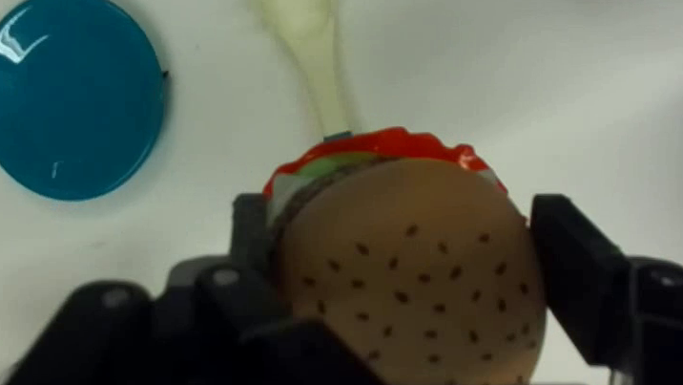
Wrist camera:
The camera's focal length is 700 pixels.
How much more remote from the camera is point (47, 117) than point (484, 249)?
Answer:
6.7 inches
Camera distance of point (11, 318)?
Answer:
13.7 inches
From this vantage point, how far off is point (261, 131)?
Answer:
12.5 inches
